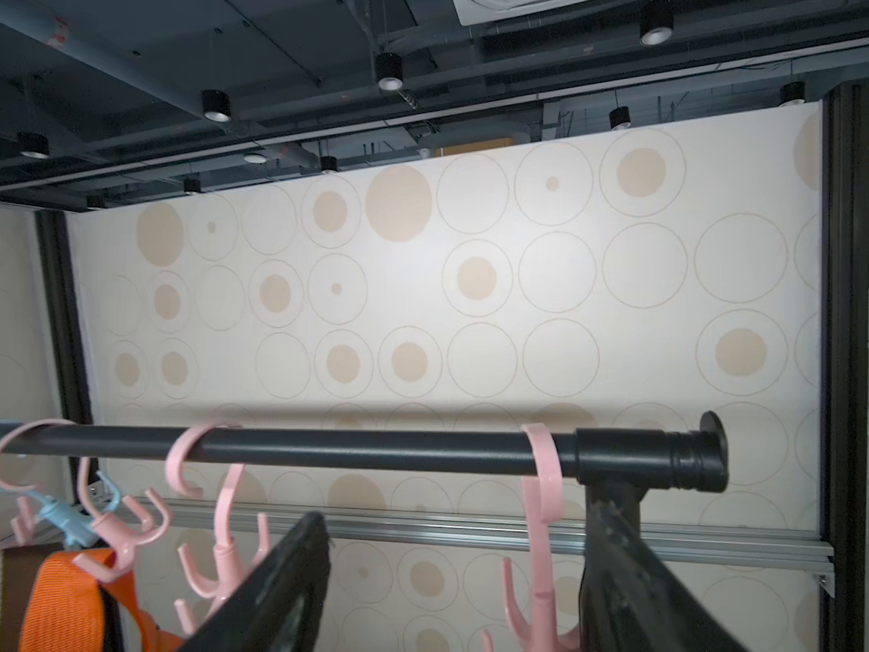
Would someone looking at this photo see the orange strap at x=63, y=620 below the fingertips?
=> yes
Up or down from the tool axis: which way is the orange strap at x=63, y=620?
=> down
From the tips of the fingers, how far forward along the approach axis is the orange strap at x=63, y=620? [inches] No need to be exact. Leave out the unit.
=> 3
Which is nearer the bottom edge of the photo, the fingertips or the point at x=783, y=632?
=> the point at x=783, y=632
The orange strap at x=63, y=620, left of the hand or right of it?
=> left
